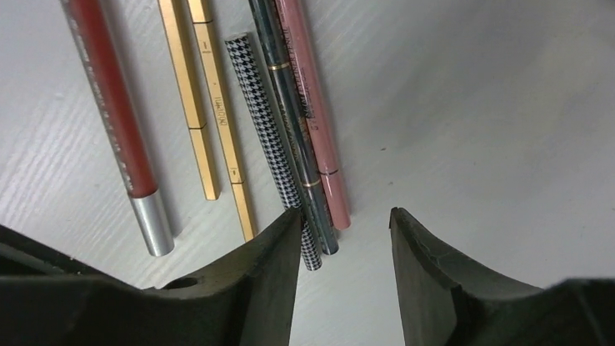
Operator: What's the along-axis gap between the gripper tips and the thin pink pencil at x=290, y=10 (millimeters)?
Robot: 50 mm
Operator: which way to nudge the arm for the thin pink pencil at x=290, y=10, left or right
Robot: left
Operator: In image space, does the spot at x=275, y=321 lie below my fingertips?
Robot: yes
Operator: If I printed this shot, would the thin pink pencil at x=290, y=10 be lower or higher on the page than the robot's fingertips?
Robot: higher
